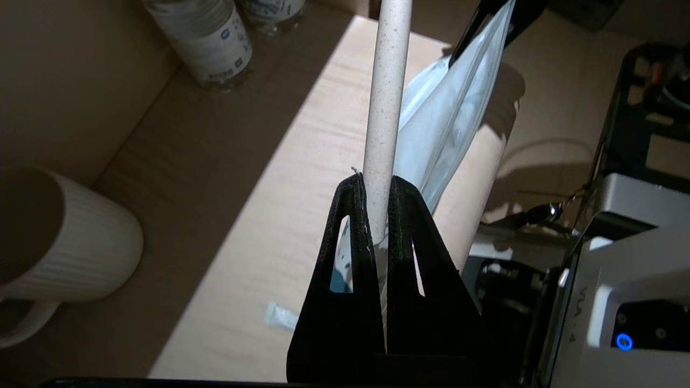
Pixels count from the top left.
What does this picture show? It shows a black gripper holding a pale rod above a partly lit tabletop, with a mug and bottles to the left and some equipment to the right.
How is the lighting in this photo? Dim and uneven, with a bright patch in the middle.
Quick sanity check: the surface at <177, 168> more than 20 cm out from the camera? Format: JSON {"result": true}
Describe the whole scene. A black two-fingered gripper holds a pale, speckled rod over a light wood-look surface, with a pale blue-white pouch behind it. A white ribbed mug and clear bottles with labels stand in shadow on the left. On the right is grey and black equipment with a glowing blue ring.
